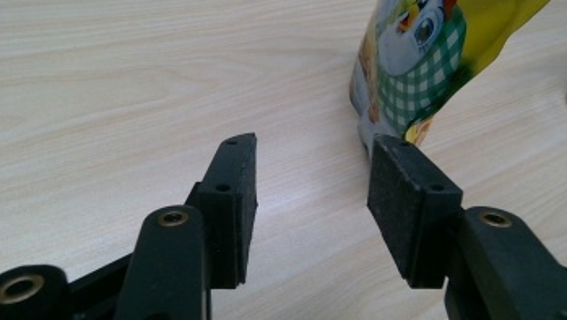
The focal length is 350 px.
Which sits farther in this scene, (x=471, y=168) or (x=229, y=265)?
(x=471, y=168)

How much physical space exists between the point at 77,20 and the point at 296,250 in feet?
0.69

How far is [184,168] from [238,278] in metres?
0.10

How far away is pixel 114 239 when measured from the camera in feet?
0.49

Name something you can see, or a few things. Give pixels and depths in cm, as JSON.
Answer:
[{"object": "pouch", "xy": [434, 43], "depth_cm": 12.9}]

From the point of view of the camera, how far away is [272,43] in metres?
0.26

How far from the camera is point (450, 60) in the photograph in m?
0.12

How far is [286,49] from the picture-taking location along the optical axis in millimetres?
253

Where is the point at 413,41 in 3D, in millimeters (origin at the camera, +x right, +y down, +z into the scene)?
(52, -48, 141)

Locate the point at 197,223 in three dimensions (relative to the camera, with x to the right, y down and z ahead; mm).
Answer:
(-18, 13, 72)

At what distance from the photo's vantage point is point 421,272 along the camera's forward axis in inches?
3.29

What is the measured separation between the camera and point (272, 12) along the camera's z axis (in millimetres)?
281

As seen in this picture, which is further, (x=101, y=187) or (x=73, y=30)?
(x=73, y=30)

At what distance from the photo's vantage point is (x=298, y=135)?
204 millimetres

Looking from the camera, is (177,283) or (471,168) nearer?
(177,283)

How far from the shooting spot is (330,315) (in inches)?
5.68

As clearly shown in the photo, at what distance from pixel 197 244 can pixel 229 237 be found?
1.5 cm

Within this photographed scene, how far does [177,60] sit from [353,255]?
0.527 feet
